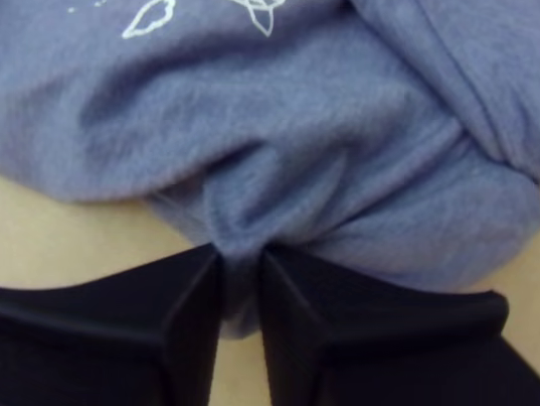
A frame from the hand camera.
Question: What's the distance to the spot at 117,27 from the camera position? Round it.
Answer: Close to 0.11 metres.

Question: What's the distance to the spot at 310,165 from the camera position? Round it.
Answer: Close to 0.10 metres.

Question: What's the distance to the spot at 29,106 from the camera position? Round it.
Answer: Close to 0.11 metres.

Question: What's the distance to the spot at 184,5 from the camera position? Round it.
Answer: Close to 0.10 metres.

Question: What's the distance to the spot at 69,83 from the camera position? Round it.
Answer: Close to 0.10 metres.

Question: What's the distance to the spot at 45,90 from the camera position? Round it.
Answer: Close to 0.11 metres.

